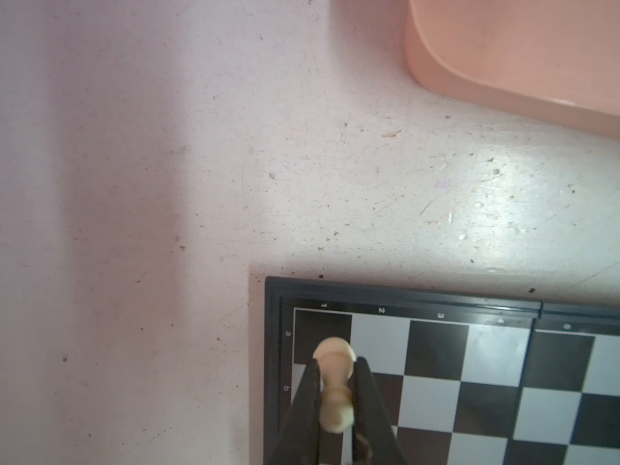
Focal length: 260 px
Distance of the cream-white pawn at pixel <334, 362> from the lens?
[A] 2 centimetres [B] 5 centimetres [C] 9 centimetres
C
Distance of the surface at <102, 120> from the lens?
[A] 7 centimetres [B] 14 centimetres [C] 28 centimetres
B
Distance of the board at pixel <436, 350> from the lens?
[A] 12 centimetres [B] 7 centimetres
A
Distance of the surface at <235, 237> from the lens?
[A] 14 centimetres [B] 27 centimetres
A
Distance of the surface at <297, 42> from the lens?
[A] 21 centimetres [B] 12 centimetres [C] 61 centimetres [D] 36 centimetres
B
